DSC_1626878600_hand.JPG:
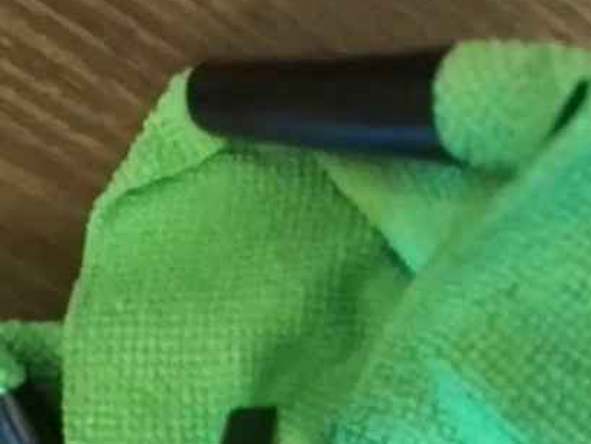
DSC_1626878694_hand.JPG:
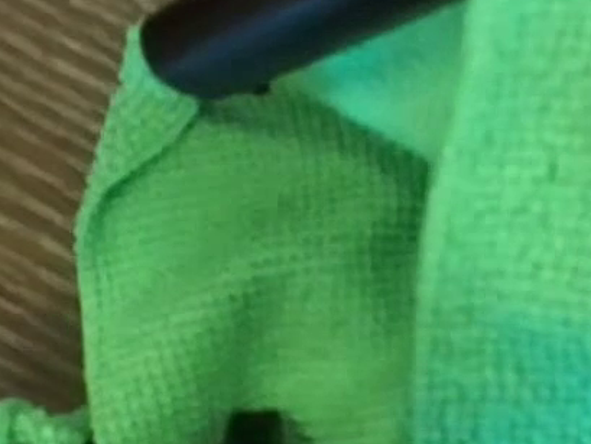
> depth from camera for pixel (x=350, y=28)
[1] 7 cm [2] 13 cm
[2] 13 cm
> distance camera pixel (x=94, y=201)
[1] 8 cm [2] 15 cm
[2] 15 cm
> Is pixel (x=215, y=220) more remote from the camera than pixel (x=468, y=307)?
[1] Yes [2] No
[1] Yes
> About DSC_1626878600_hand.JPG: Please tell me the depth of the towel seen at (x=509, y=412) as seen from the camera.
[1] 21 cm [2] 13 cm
[2] 13 cm
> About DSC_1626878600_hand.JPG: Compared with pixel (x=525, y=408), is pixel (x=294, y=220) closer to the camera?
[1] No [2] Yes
[1] No
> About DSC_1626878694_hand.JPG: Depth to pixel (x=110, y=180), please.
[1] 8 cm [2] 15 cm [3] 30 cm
[2] 15 cm
